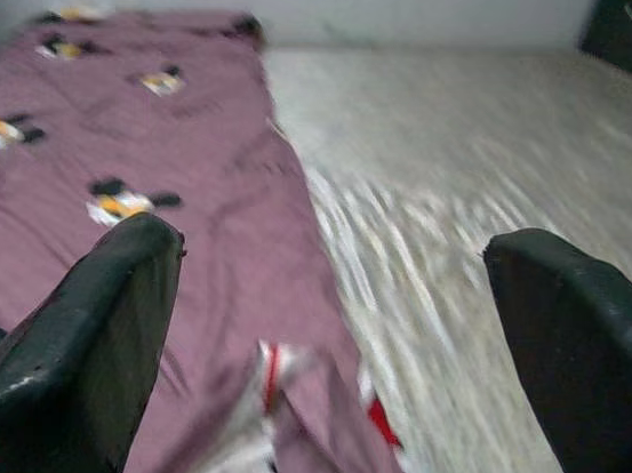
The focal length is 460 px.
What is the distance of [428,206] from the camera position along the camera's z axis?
2.496 feet

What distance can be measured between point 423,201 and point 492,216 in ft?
0.357

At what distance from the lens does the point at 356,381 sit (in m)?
0.462

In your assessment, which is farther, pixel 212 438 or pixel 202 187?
pixel 202 187

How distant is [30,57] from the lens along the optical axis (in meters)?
1.023

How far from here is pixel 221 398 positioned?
348mm

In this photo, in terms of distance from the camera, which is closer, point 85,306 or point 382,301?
point 85,306

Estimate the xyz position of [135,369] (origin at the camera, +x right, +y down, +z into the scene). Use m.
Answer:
(-0.030, 0.022, 0.076)

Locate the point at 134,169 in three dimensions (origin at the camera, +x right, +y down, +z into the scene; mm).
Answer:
(-291, -107, 734)

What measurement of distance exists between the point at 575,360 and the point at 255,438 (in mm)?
344

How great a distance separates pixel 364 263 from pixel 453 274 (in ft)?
0.393

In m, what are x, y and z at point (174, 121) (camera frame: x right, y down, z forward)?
(-0.270, -0.218, 0.870)

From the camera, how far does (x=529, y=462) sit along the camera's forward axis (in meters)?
0.444

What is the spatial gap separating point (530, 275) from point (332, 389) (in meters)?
0.294

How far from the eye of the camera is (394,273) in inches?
24.70

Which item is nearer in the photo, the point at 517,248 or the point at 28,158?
the point at 517,248

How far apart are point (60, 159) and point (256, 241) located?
386mm

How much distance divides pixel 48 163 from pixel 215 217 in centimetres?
31.2

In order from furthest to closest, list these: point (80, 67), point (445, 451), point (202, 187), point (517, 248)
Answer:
1. point (80, 67)
2. point (202, 187)
3. point (445, 451)
4. point (517, 248)

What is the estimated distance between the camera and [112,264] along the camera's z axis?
0.073m

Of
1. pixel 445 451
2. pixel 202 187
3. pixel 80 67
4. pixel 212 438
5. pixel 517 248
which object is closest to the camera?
pixel 517 248

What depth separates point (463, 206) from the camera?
770 mm

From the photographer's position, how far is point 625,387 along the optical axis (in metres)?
0.064
